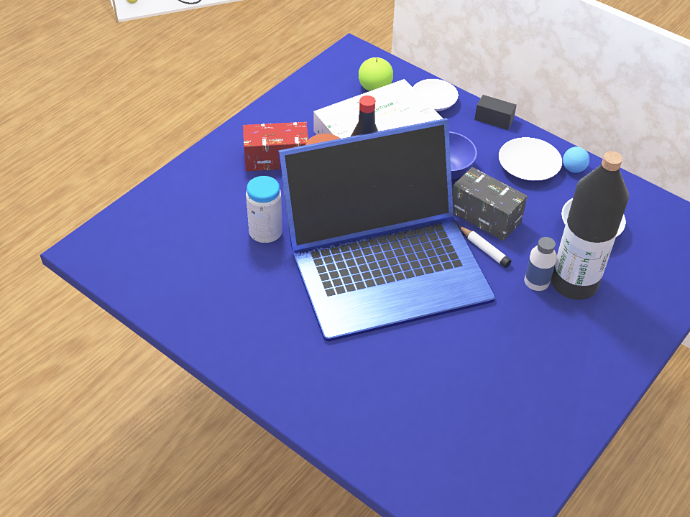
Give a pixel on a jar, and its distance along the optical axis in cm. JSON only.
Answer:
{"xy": [264, 209], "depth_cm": 176.0}

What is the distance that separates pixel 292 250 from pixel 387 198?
8.04 inches

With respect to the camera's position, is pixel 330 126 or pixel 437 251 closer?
pixel 437 251

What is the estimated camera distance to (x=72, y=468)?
7.215 ft

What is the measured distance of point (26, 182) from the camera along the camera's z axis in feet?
9.22

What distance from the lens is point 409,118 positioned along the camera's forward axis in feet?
6.56

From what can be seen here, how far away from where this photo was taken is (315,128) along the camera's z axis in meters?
2.03

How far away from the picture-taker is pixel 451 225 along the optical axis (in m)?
1.86

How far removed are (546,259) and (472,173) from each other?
25.4 centimetres

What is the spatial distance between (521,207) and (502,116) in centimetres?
29.4

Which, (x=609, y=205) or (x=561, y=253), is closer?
(x=609, y=205)

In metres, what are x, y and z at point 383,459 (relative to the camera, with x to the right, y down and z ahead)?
(0.061, 0.320, 1.533)

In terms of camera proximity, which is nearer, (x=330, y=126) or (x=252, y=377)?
(x=252, y=377)

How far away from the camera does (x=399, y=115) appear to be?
78.90 inches

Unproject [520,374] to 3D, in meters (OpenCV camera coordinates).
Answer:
(0.299, 0.199, 1.646)

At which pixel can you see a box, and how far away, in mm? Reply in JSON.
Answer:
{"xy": [495, 112], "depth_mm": 2048}

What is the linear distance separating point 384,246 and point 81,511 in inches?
36.67

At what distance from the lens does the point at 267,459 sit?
2225 millimetres

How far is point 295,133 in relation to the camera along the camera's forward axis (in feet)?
6.38
